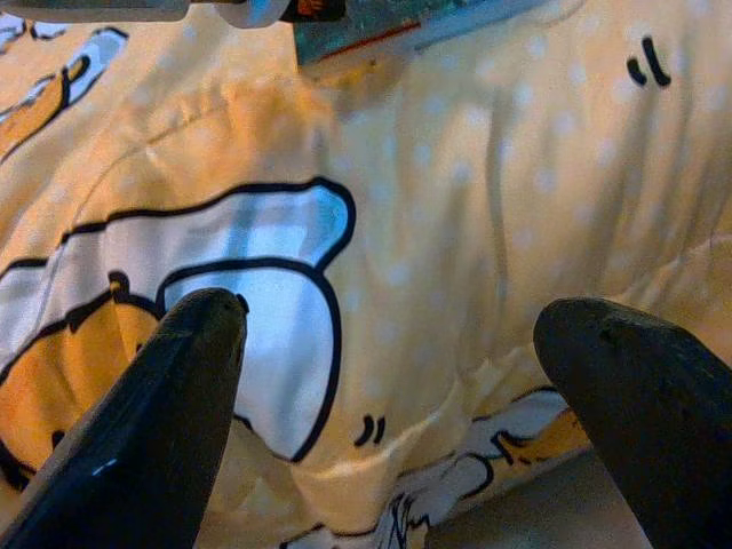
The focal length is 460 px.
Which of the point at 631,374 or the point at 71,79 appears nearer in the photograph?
the point at 631,374

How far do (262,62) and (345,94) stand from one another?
0.066 metres

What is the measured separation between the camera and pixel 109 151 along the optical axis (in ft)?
0.879

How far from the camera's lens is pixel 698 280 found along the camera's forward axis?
0.278m

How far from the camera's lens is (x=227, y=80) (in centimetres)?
28.1

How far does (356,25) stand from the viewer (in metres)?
0.268

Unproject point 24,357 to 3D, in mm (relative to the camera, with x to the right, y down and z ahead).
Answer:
(-172, 44, 235)

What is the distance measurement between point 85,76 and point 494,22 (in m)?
0.292

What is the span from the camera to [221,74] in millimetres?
285

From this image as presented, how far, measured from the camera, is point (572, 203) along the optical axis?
0.740ft

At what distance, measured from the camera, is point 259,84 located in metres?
0.273

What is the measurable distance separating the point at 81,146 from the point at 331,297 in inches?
7.63

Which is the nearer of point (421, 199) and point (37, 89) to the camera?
point (421, 199)

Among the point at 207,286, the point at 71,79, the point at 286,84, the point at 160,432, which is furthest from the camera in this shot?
the point at 71,79

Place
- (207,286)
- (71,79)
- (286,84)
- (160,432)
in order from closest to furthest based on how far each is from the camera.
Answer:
(160,432)
(207,286)
(286,84)
(71,79)

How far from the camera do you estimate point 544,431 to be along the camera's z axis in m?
0.348

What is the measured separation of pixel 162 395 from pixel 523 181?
20.1 centimetres

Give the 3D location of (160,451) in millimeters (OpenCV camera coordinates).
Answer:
(-27, 24, 61)

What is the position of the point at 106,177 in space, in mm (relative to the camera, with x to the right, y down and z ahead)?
(-143, -52, 257)

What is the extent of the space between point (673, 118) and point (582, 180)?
2.07 inches

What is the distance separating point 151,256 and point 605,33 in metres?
0.254

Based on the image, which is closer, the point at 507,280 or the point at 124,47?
the point at 507,280

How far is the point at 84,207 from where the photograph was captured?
0.252m
